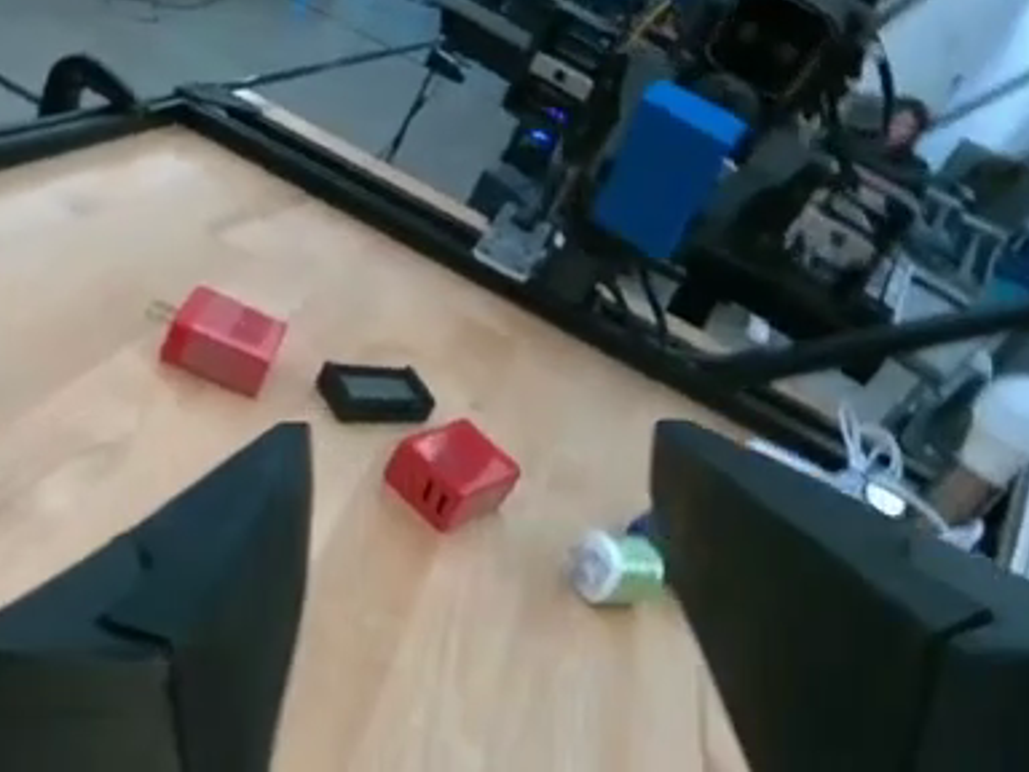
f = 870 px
For a two-finger grasp, how wide is the red block seen at (x=454, y=475)? Roughly is fine. About 6 centimetres
